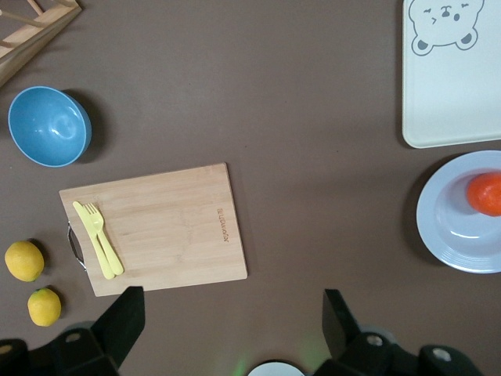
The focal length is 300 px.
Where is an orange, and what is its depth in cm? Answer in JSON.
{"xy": [486, 194], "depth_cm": 52.8}
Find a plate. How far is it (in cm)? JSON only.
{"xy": [448, 227], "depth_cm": 56.6}
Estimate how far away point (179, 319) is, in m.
0.66
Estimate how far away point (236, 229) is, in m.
0.59
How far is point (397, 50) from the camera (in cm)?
50.4
